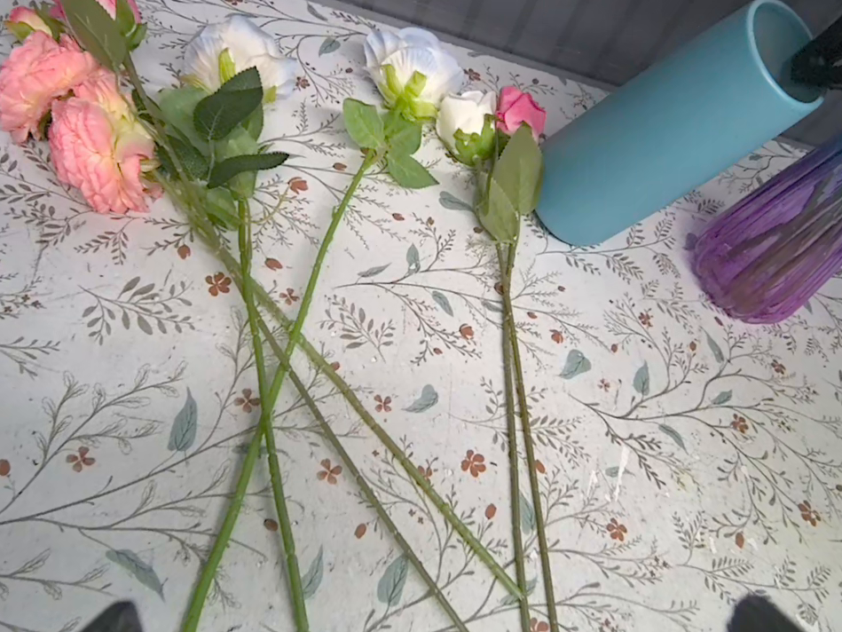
To grab the green stem seen at <254, 322> from the side while staying clear of the teal cylinder vase seen at <715, 100>, approach from its right or left side, camera's view?
A. right
B. left
B
When shrinking the frame from the left edge only, which survives the crop longest, the pink rose seen at <41, 71> or the teal cylinder vase seen at <715, 100>?
A. the teal cylinder vase
B. the pink rose
A
To bring the pink rose seen at <41, 71> horizontally closer to the green stem seen at <254, 322>, is moving it rightward in the image the wrong way?
A. no
B. yes
A
